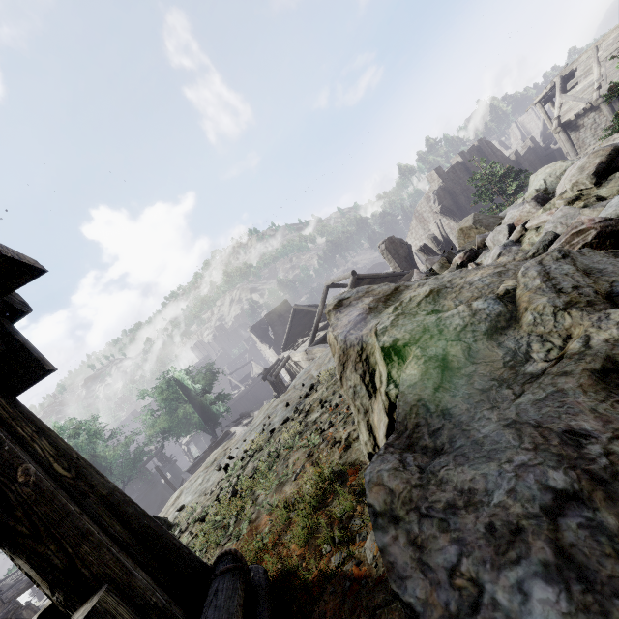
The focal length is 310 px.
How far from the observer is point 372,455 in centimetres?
252

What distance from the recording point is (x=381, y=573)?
1.94m

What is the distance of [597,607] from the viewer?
676 mm

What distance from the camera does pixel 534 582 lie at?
0.73 metres

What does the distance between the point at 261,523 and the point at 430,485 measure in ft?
9.72

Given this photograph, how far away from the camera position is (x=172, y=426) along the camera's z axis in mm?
30219

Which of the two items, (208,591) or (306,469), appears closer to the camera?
(208,591)

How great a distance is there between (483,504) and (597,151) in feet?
17.0

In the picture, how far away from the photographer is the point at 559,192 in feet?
14.6

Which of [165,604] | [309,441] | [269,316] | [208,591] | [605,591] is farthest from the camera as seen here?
[269,316]

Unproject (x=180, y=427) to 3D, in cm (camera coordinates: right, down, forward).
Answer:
(-1274, 1169, 3055)

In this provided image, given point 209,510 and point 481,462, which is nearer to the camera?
point 481,462

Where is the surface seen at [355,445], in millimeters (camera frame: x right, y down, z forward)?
(509, 1506, 3430)

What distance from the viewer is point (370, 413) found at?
246 centimetres

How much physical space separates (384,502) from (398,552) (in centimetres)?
15

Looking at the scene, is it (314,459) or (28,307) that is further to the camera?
(314,459)

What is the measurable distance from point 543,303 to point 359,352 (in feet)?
4.33

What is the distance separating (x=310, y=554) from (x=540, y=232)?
15.1ft

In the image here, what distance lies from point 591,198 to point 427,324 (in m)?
3.25

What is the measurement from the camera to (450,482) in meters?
1.08

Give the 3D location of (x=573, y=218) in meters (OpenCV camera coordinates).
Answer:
(2.99, -1.04, 3.51)

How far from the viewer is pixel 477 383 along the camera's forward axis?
157 centimetres

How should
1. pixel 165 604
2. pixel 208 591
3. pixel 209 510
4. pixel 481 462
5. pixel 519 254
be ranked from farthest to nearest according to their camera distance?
pixel 209 510 > pixel 519 254 > pixel 208 591 > pixel 165 604 > pixel 481 462
